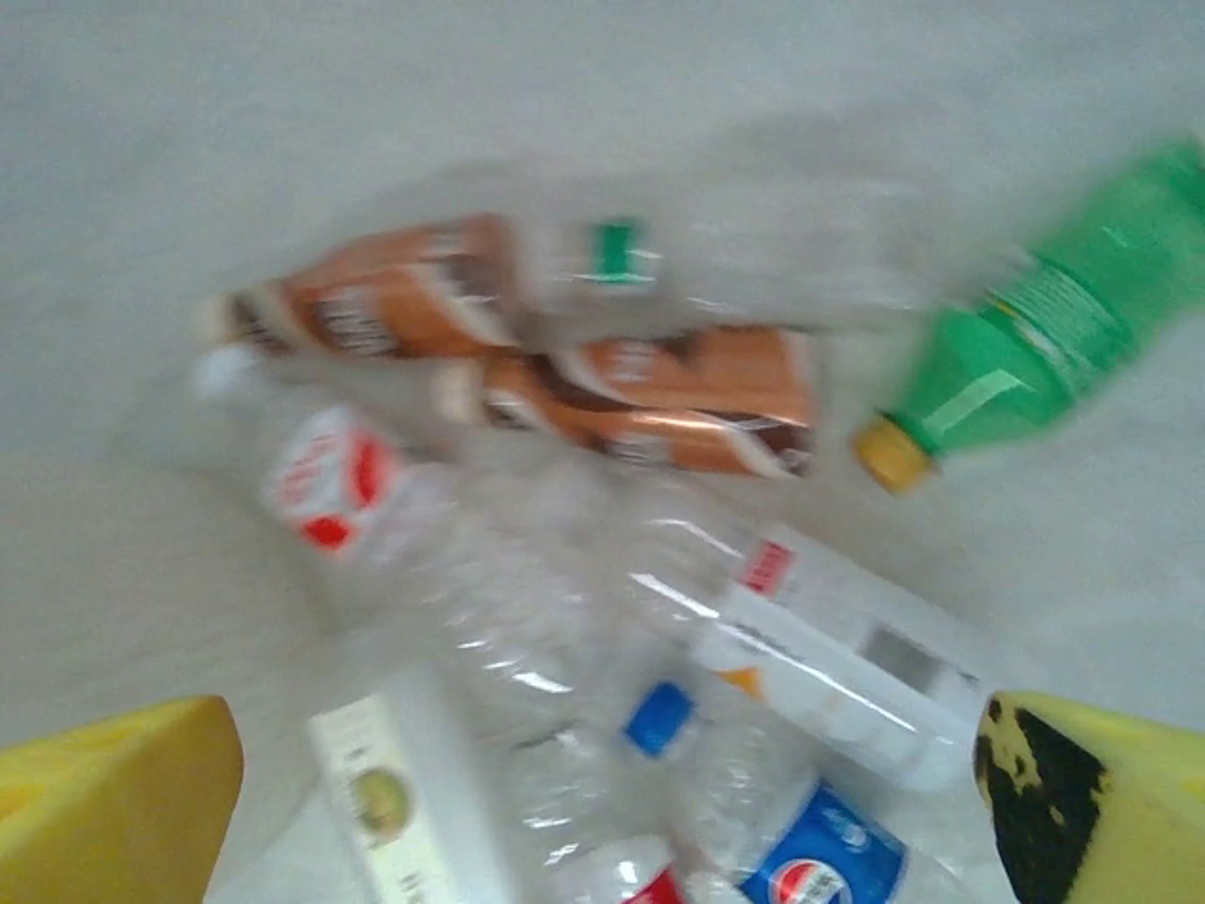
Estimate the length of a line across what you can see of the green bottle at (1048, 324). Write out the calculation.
Real span ~ 4.7 cm
Edges: (1013, 281), (1097, 385)
Span in the image = sqrt((1097 - 1013)**2 + (385 - 281)**2) = 134 px
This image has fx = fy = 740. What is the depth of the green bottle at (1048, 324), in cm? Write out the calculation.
Depth = focal length * real span / span in the image = 740 * 4.7 / 134 = 26.0 cm
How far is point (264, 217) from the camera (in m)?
0.39
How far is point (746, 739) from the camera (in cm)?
32.8
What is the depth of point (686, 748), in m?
0.33
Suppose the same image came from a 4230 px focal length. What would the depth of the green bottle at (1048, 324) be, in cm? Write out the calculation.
Depth = focal length * real span / span in the image = 4230 * 4.7 / 134 = 148.4 cm
